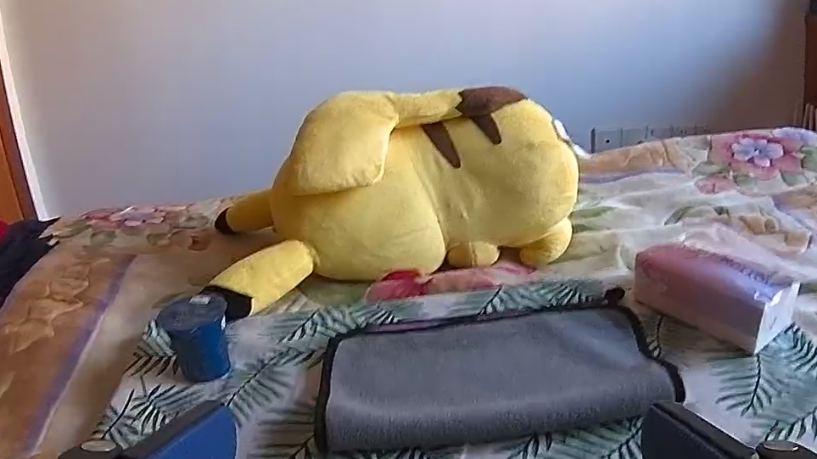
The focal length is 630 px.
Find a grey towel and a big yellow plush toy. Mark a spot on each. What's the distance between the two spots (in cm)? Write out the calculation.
Grey towel: at (490, 378), depth ≈ 53.0 cm
Big yellow plush toy: at (387, 183), depth ≈ 73.2 cm
Gap across the image ≈ 21.7 cm
Depth gap = 73.2 - 53.0 = 20.2 cm
Distance = sqrt(gap across the image^2 + depth gap^2) = sqrt(21.7^2 + 20.2^2) = 29.6 cm
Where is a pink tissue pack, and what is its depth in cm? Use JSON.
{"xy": [731, 299], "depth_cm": 54.3}
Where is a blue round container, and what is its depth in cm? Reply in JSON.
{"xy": [193, 325], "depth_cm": 54.1}
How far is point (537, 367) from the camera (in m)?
0.539
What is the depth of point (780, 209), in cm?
87.0
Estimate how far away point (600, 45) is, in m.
1.702
